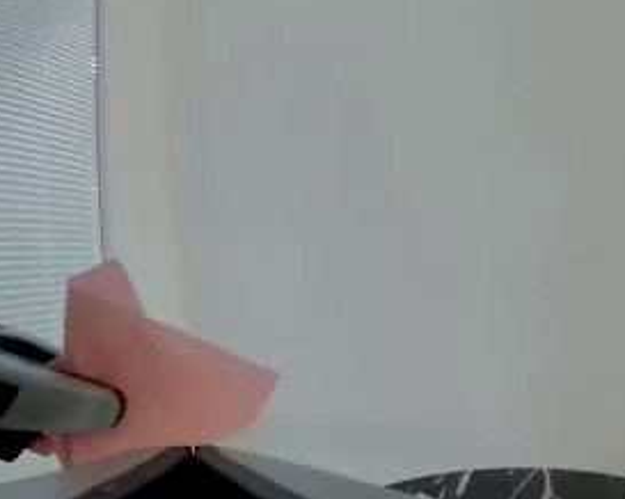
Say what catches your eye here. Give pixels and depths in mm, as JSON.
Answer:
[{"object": "cloth", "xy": [170, 376], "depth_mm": 172}]

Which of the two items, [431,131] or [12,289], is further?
[431,131]

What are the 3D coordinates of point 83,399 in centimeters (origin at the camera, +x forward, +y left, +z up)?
(13.8, 11.2, -7.7)

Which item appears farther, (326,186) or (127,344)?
(326,186)

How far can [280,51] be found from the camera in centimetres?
98.3

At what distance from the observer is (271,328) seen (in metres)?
0.988

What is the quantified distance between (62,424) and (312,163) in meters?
0.899

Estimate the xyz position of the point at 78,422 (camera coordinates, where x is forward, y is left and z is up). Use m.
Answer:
(0.136, 0.114, -0.090)

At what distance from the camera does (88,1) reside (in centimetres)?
84.6

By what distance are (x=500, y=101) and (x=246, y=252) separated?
772mm

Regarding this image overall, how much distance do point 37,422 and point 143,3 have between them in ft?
4.756

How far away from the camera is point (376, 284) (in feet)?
2.970

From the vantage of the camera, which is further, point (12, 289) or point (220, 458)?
point (12, 289)

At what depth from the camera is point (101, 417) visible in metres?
0.145

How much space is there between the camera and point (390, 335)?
0.892 meters

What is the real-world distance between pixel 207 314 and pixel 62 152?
2.160 feet

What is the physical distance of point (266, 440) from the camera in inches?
39.01

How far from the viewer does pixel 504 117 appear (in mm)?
810
